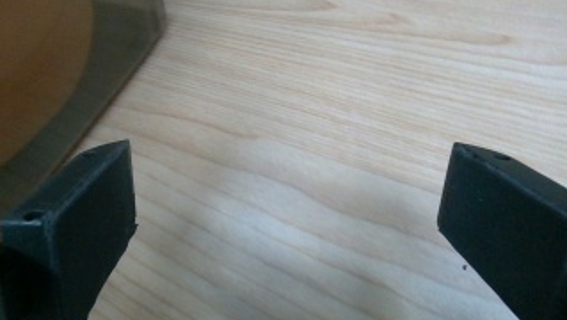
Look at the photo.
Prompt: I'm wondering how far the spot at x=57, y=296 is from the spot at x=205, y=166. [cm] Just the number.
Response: 8.9

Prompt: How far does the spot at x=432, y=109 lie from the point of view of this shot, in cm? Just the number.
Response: 16.3

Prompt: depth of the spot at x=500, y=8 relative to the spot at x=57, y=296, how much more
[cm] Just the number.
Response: 13.8

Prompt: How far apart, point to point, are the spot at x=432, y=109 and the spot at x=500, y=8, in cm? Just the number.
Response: 8.1

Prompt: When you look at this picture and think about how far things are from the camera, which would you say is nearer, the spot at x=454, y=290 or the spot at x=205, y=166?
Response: spot at x=454, y=290

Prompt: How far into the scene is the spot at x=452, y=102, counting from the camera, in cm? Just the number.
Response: 16.5

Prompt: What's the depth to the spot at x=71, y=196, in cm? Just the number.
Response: 6.6

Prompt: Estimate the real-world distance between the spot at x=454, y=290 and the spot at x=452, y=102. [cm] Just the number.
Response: 7.8

